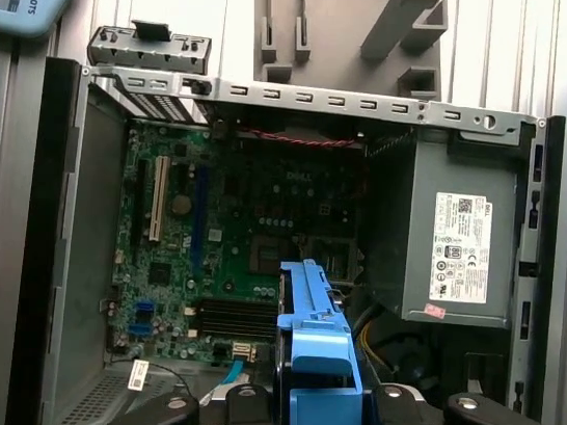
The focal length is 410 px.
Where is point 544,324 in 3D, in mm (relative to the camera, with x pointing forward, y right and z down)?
(285, 183, 79)

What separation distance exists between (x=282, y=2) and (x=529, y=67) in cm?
29.2

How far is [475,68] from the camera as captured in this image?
18.18 inches

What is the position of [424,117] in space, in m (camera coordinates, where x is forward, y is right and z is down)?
(0.279, 0.096, -0.065)

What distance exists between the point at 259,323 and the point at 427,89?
0.30 meters

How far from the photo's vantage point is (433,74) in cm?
41.4

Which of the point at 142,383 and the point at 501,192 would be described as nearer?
the point at 501,192

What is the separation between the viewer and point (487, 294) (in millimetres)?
295

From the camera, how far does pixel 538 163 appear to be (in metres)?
0.29

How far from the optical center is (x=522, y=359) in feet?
0.94

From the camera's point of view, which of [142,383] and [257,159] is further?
[257,159]

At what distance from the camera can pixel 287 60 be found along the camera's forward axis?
44.0 centimetres

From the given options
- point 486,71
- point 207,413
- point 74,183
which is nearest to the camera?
point 207,413

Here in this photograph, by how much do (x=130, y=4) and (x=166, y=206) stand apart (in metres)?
0.23

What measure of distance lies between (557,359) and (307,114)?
1.370ft

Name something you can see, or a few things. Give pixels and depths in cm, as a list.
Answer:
- motherboard [224,249]: 42.6 cm

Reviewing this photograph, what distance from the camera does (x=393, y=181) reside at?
0.34 meters

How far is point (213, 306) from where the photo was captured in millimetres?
421
